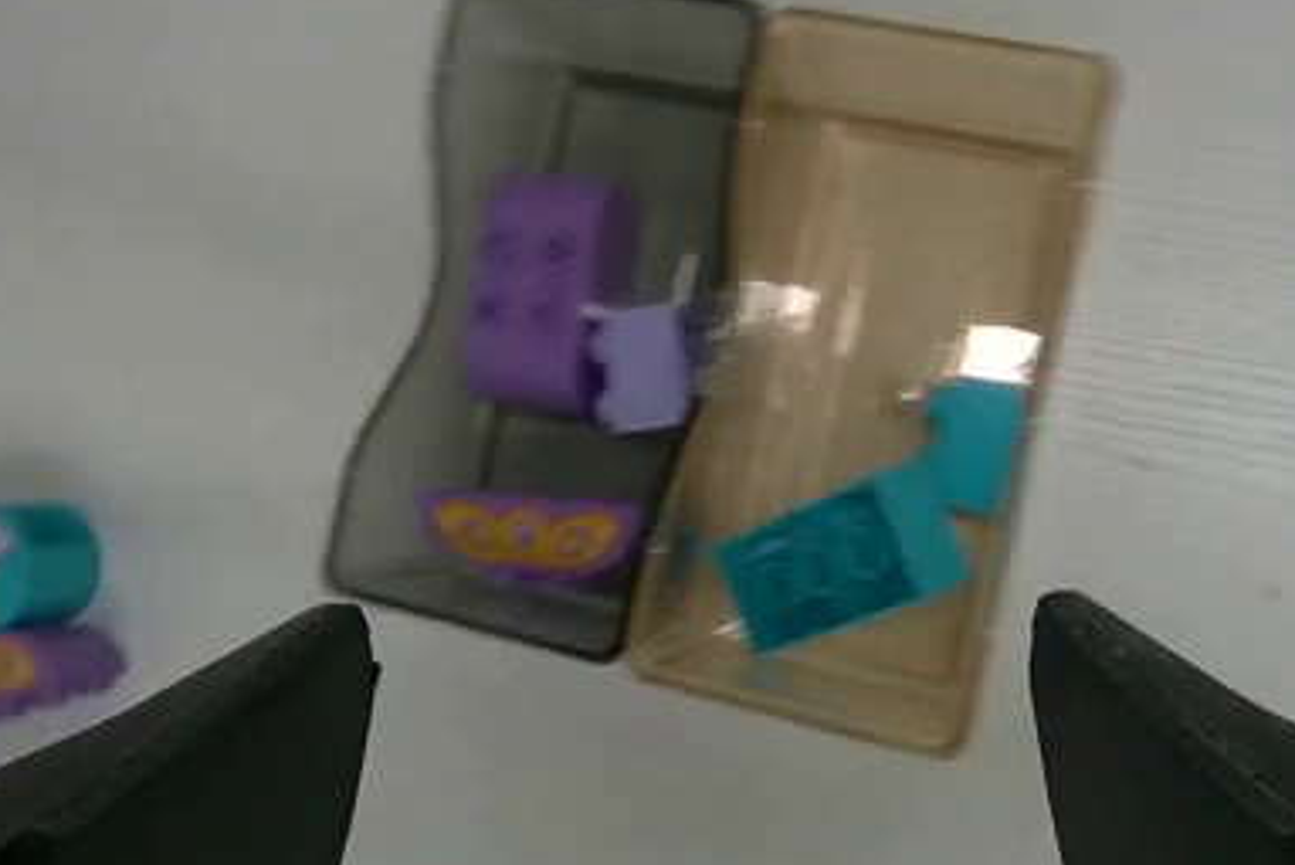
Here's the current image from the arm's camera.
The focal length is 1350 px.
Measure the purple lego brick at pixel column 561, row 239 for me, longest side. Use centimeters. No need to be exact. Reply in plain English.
I make the purple lego brick at pixel column 561, row 239 about 6 cm.
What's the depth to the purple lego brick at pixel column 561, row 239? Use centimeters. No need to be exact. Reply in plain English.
Around 34 cm.
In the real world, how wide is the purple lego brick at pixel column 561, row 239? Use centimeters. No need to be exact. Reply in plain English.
I'd say 3 cm.
